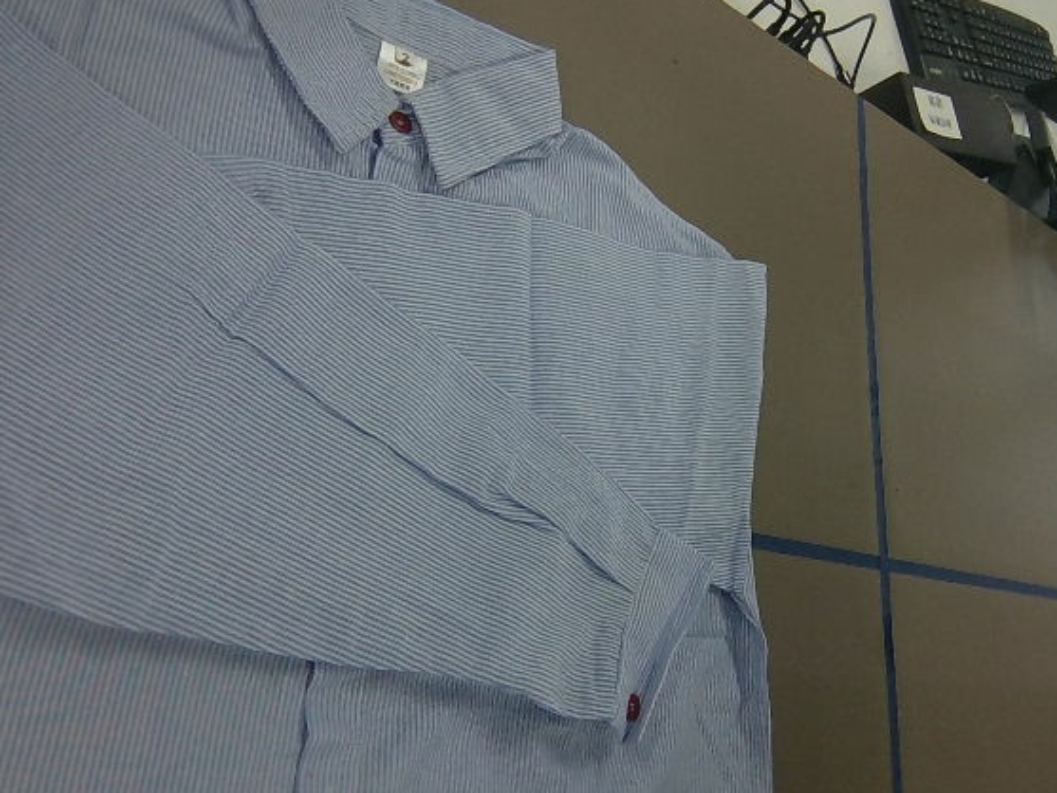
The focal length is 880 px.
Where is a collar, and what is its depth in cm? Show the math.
Pixel: (488, 101)
Opposite edges: (252, 8), (535, 143)
Apparent size = sqrt((535 - 252)**2 + (143 - 8)**2) = 314 px
Physical size ~ 15.8 cm
Depth = focal length * physical size / apparent size = 880 * 15.8 / 314 = 44.3 cm
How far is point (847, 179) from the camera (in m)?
0.719
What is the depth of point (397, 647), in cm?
37.7
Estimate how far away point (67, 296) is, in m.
0.335
